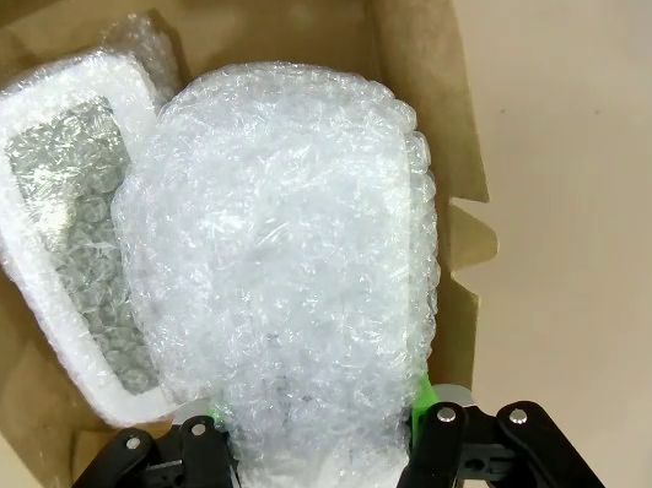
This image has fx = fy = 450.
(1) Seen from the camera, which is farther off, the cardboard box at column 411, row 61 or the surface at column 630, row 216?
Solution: surface at column 630, row 216
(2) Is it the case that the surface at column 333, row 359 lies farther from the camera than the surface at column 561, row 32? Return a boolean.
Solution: False
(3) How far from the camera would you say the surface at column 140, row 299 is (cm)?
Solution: 10.2
